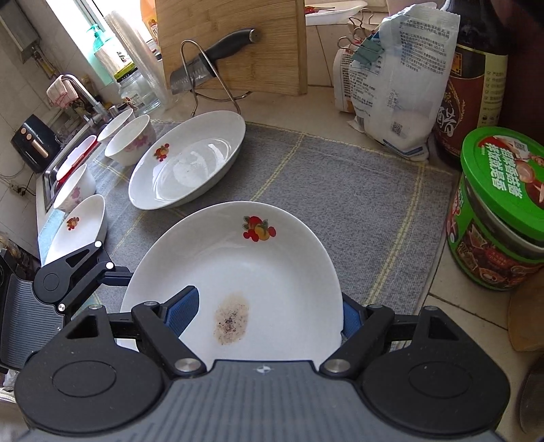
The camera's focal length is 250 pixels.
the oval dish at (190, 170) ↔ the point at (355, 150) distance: 8.1 inches
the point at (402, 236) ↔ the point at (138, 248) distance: 11.1 inches
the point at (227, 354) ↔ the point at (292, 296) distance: 2.3 inches
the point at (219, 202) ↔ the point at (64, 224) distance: 12.9 inches
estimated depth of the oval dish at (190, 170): 12.5 inches
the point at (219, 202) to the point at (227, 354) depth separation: 4.8 inches
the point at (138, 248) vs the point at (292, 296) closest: The point at (292, 296)
